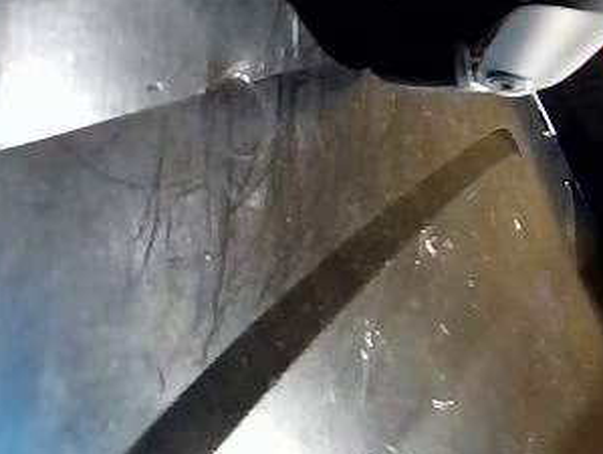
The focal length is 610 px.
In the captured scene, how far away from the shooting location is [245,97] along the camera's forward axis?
0.123 m

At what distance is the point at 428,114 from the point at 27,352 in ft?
0.395

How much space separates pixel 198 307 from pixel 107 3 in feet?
0.164

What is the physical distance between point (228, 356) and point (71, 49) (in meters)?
0.051

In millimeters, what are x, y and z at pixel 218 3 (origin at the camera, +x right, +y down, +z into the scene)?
(-17, -47, 123)

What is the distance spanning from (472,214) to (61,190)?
117 mm

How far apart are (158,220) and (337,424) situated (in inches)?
1.69

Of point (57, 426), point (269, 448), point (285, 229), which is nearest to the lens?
point (57, 426)

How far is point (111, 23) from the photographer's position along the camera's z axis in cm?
9.1

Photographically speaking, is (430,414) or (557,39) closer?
(557,39)

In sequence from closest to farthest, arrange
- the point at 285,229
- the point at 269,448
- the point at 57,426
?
the point at 57,426 < the point at 269,448 < the point at 285,229

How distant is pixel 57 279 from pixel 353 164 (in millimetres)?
86

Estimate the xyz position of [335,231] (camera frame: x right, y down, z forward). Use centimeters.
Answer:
(0.7, 0.1, 13.6)

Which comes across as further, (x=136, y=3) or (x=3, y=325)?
(x=136, y=3)

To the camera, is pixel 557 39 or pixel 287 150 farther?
pixel 287 150

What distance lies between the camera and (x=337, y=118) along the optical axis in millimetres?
147

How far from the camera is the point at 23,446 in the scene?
2.43 inches

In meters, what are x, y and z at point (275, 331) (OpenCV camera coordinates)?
(-0.005, 0.018, 0.107)

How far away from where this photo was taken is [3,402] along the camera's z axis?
62 mm

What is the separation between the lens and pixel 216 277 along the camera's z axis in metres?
0.102

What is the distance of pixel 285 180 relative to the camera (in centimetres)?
13.0

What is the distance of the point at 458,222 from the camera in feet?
0.536

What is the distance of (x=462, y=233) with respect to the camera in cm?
16.5
